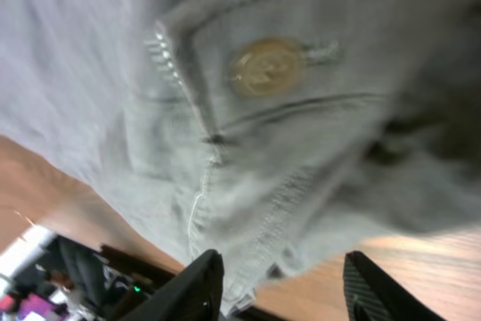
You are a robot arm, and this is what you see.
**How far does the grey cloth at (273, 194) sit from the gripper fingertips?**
The fingertips are 7.0 cm from the grey cloth at (273, 194).

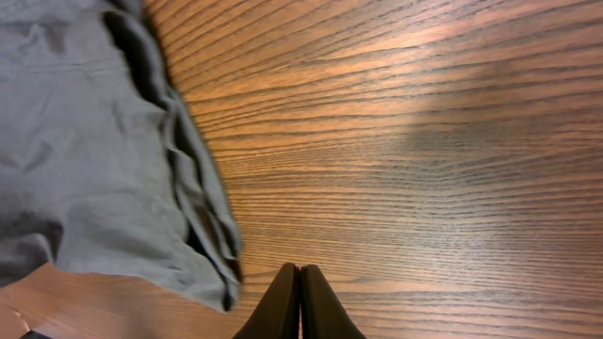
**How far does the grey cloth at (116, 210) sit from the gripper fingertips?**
The fingertips are 33.5 cm from the grey cloth at (116, 210).

